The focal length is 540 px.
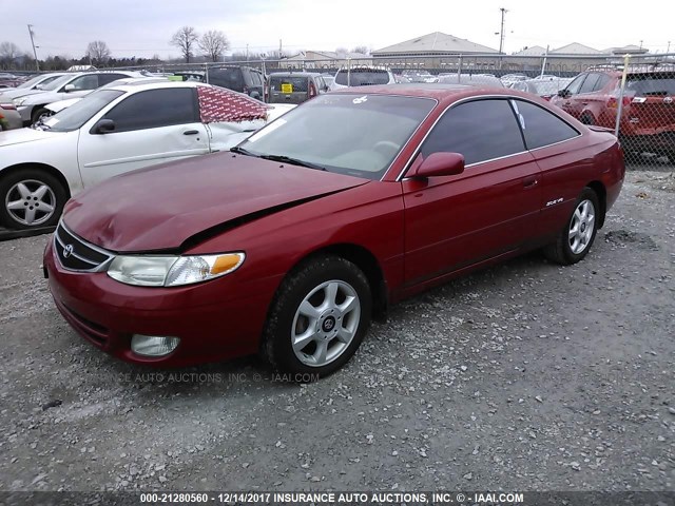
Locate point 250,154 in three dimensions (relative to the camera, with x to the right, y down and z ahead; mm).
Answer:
(-624, -707, 3865)

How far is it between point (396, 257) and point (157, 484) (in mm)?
1761

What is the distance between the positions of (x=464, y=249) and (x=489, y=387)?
1.04 meters

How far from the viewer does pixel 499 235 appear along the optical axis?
3938 millimetres

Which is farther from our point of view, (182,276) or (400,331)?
(400,331)

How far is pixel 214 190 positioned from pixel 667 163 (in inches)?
385

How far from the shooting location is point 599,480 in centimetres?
237

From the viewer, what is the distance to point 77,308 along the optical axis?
2.74m

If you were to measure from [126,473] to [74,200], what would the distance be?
1792 millimetres

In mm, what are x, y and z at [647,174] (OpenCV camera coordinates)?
(5149, -1307, 8969)

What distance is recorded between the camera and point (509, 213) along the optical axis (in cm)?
395

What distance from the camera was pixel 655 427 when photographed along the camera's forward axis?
271 cm

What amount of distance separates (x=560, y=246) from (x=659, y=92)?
5.92 m

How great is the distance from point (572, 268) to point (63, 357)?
4.07 m

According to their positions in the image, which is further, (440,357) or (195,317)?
(440,357)

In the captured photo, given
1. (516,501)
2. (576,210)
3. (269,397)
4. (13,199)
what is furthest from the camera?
(13,199)

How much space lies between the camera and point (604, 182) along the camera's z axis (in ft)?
16.0

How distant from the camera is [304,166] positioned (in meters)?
3.46

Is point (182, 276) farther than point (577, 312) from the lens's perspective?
No

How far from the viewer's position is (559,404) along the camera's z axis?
9.45ft

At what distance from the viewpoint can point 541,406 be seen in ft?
9.39

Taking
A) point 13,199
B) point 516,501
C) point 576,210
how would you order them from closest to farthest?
point 516,501 → point 576,210 → point 13,199

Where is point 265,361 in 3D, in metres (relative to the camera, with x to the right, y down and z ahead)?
(-0.39, 0.58, 2.91)
